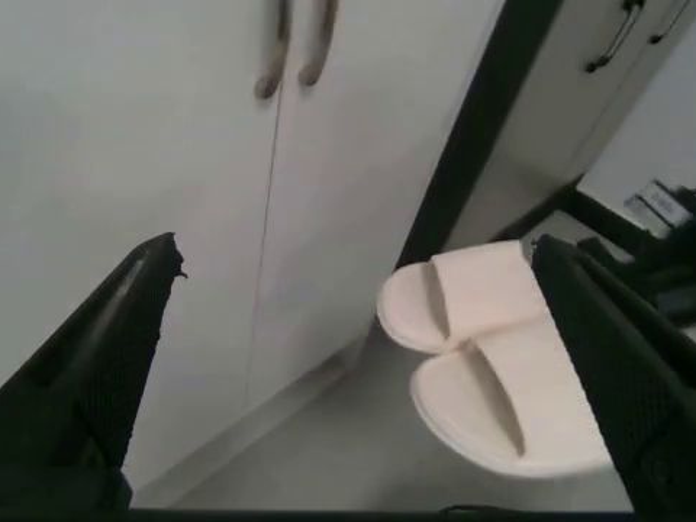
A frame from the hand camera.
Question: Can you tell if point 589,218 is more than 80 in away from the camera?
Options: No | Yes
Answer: No

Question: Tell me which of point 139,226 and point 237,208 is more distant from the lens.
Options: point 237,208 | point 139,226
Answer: point 237,208

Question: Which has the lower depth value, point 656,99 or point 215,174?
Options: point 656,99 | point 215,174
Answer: point 215,174

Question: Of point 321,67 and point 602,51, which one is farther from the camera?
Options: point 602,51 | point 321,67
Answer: point 602,51

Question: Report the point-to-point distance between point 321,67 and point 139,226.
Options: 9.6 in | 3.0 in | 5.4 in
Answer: 5.4 in

